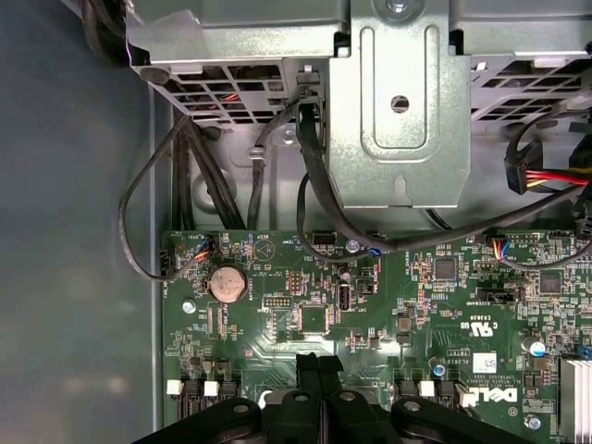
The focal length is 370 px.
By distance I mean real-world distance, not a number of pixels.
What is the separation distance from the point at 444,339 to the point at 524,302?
0.049 m

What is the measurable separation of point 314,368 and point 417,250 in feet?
0.327

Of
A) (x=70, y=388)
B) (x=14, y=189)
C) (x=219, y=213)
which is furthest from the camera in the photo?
(x=219, y=213)

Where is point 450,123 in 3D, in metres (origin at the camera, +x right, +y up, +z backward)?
(0.053, 0.035, -0.124)

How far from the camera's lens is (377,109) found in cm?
12.5

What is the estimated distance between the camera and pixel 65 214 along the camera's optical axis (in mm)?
136

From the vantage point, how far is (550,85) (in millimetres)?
155

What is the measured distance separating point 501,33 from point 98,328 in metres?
0.194

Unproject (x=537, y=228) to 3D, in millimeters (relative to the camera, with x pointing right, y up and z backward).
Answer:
(144, -1, -216)

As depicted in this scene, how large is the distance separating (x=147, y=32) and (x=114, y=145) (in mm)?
59

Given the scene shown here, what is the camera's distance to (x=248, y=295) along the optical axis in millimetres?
211

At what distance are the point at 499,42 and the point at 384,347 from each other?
15.7 cm

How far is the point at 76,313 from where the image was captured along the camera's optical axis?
142mm

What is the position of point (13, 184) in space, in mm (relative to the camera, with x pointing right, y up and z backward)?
(-88, 13, -112)

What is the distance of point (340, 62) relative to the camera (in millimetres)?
126

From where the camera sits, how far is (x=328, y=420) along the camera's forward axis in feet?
0.358

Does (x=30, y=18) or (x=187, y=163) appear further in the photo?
(x=187, y=163)

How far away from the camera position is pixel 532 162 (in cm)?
16.4

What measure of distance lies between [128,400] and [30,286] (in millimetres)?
91

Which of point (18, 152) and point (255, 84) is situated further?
point (255, 84)

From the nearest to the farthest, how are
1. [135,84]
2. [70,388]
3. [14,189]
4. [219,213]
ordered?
[14,189] → [70,388] → [135,84] → [219,213]

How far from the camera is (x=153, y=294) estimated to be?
8.15 inches
